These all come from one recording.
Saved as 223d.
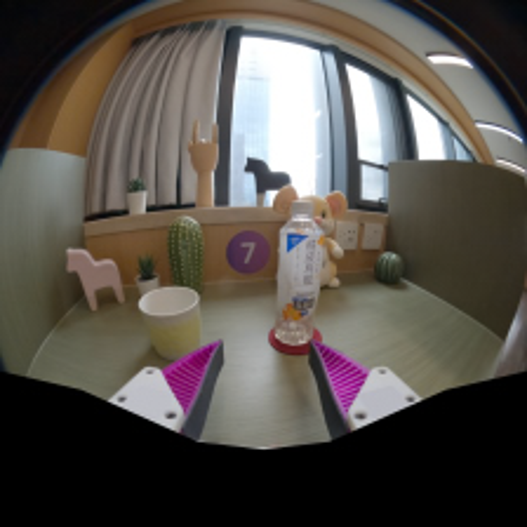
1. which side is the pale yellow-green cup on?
Left
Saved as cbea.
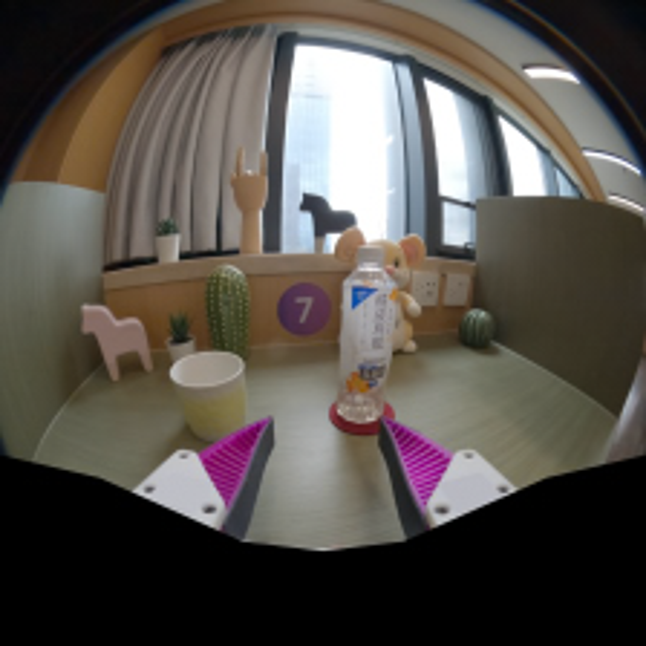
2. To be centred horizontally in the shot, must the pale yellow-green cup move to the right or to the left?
Right
